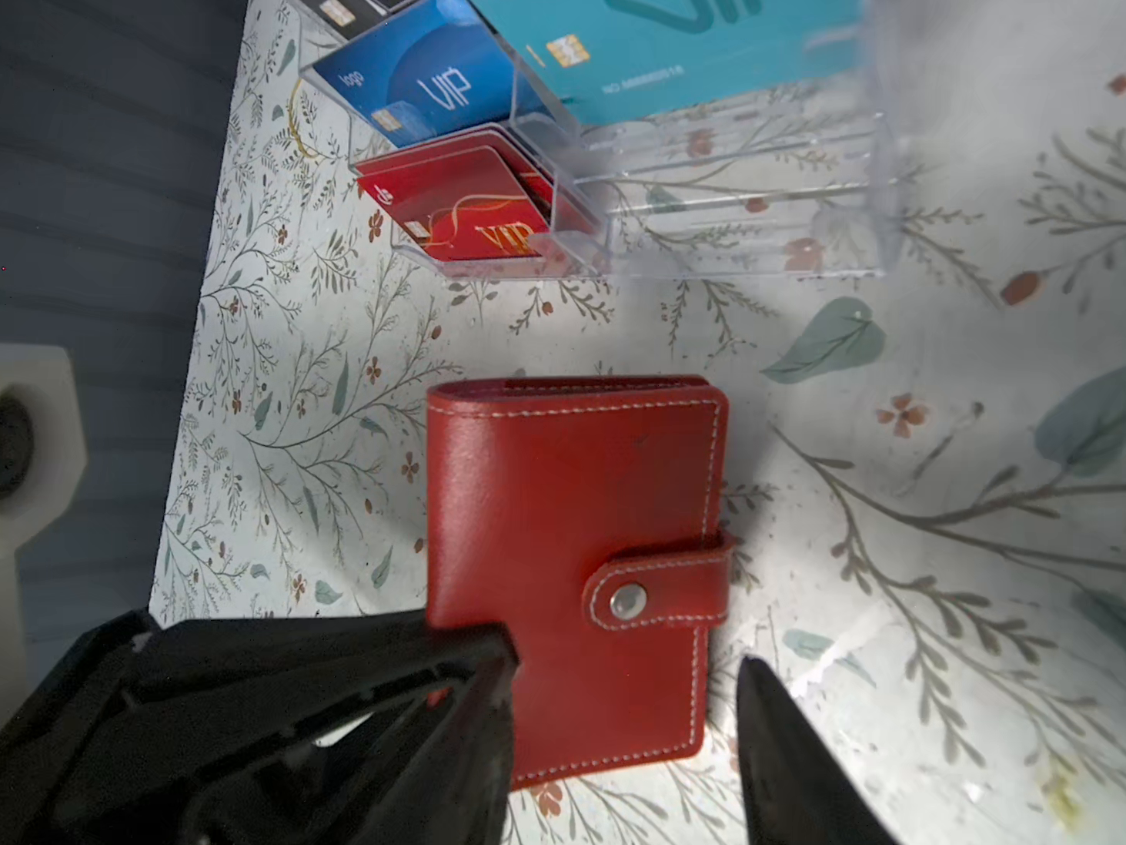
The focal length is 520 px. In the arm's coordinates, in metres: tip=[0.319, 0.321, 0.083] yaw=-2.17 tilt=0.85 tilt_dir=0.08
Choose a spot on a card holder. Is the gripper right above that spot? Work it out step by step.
Card holder: at (555, 518)
Where the gripper would land: (762, 611)
Gap right in the image ~ -0.029 m
Gap up in the image ~ 0.028 m
Image right, in the arm's axes = (cos(yaw), sin(yaw)) = (cos(-2.17), sin(-2.17)) = (-0.564, -0.826)
Image up, in the arm's axes = (-sin(yaw), cos(yaw)) = (0.826, -0.564)
Move = gap right * image right + gap up * image up = -0.029 * (-0.564, -0.826) + 0.028 * (0.826, -0.564) = (0.039, 0.008) m
New position = tip + move = (0.319, 0.321) + (0.039, 0.008) = (0.358, 0.329) m
Length of the move = sqrt(0.039**2 + 0.008**2) = 0.040 m
Lined up (within 0.02 m)? 0.040 >= 0.02, so no
